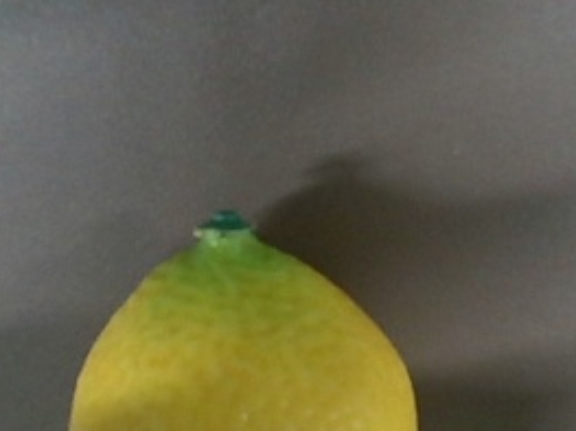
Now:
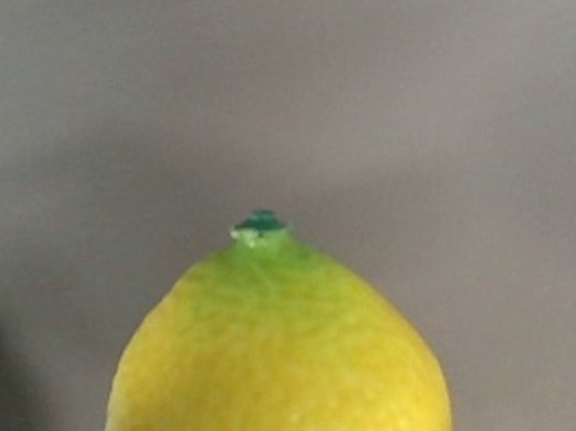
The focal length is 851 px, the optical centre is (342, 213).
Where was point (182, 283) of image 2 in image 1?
moved
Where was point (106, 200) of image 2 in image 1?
out of view
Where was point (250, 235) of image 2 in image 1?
moved
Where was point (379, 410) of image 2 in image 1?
moved
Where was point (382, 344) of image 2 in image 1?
moved
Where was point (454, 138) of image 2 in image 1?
out of view
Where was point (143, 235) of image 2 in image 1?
out of view
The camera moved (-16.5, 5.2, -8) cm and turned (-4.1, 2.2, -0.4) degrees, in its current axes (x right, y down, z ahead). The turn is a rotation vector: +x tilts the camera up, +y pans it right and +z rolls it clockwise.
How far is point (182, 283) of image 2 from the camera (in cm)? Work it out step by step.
Same point in image 1: it moved, so can't triangulate
Estimated depth ≈ 15.6 cm
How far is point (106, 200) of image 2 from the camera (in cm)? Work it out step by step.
Same point in image 1: out of view, so can't triangulate
Estimated depth ≈ 29.1 cm
